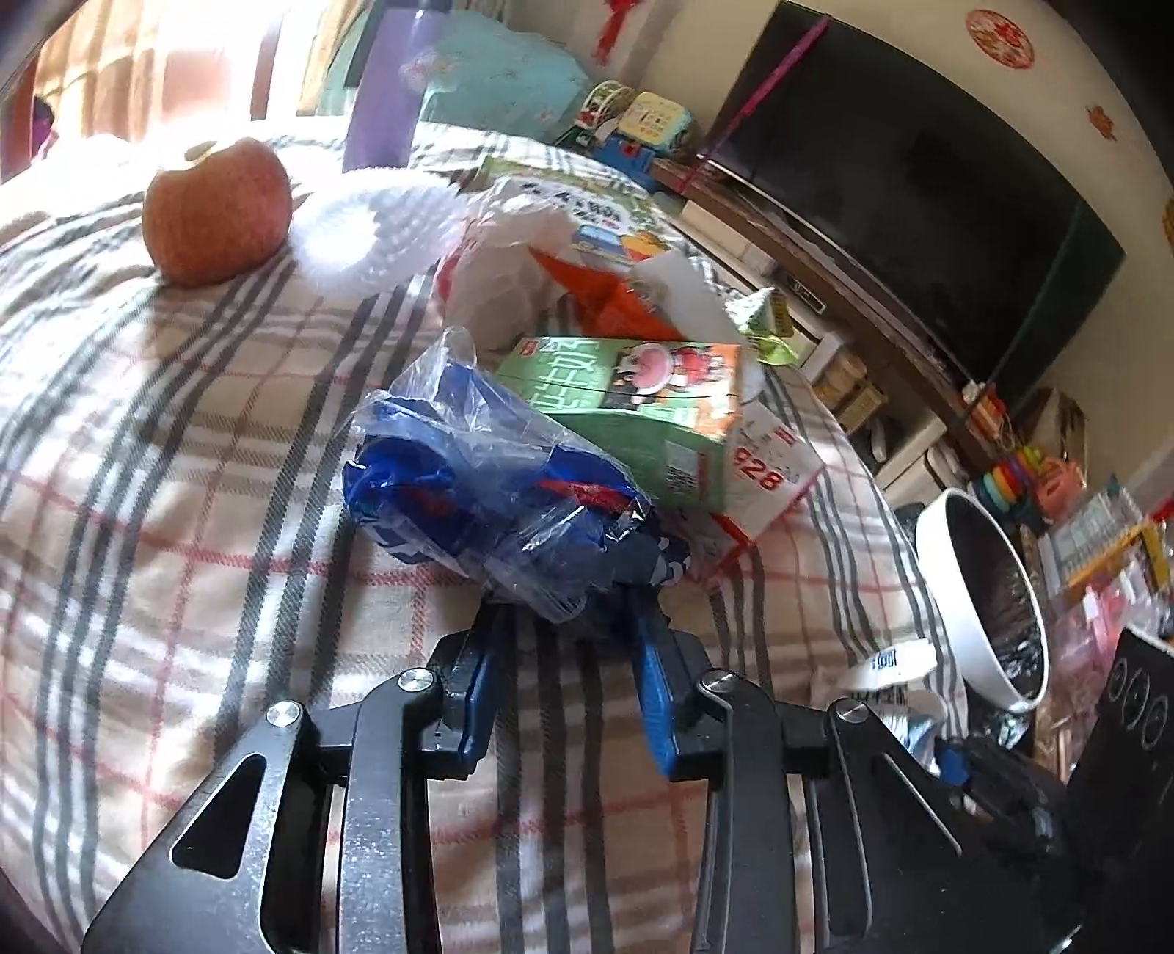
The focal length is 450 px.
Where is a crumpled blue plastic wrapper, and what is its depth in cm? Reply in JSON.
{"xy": [499, 500], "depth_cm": 9.4}
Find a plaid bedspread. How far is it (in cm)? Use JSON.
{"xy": [184, 440], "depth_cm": 11.8}
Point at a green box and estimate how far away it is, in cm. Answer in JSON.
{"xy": [639, 411], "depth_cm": 12.5}
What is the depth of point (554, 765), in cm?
10.7
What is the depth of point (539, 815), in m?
0.098
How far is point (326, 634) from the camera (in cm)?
10.8
